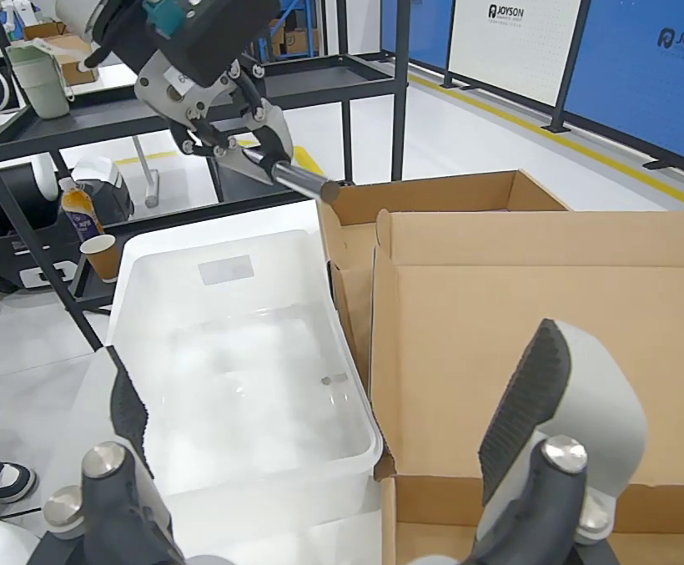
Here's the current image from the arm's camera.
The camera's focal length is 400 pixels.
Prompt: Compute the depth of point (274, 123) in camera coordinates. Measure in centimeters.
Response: 33.6 centimeters.

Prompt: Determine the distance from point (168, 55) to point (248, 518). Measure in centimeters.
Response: 29.6 centimeters.

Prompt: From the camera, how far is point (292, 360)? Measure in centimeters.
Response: 42.0 centimeters.

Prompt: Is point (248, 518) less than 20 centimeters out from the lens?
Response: No.

